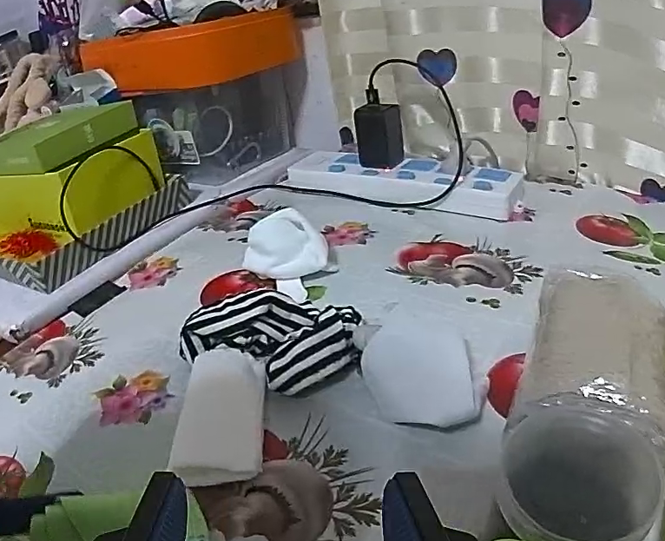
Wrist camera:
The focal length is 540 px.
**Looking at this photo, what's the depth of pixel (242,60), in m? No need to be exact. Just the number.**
0.60

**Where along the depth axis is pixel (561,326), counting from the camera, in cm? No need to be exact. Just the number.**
25

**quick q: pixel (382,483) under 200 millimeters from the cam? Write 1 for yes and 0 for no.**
0

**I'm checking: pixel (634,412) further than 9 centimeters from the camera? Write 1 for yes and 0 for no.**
1

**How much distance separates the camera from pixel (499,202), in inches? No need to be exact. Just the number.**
19

